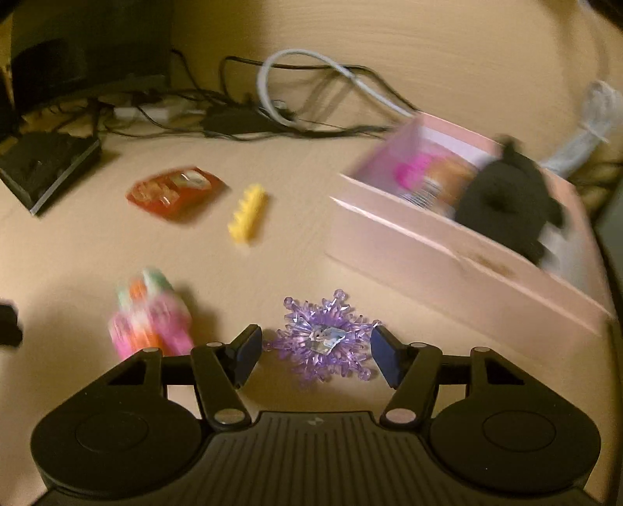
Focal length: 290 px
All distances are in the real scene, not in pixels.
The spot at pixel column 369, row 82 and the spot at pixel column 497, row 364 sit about 35.5 centimeters from each other.
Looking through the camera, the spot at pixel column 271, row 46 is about 31.4 centimeters away.
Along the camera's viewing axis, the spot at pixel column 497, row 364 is 7.4 centimeters out.
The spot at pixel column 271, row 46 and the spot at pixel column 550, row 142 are 39.3 centimeters apart.
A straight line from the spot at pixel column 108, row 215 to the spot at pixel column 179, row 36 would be 33.7 centimeters long.
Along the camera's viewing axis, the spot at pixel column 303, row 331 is 17.1 centimeters out.
